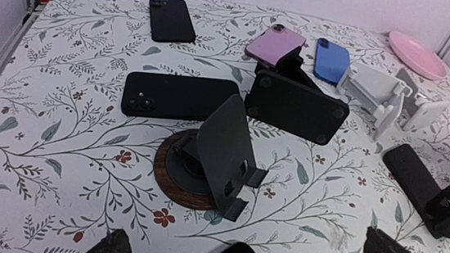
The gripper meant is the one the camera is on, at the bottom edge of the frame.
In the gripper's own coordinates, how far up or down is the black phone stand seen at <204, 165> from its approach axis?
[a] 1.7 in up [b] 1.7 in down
b
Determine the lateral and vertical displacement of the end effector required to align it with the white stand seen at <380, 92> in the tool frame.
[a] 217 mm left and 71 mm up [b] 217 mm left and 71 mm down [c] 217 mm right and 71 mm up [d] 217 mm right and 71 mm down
d
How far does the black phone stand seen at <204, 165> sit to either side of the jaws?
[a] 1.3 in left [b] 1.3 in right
a
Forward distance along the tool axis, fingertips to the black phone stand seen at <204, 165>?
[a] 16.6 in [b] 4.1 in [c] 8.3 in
b
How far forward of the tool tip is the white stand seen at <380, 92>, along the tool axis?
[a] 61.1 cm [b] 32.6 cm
b
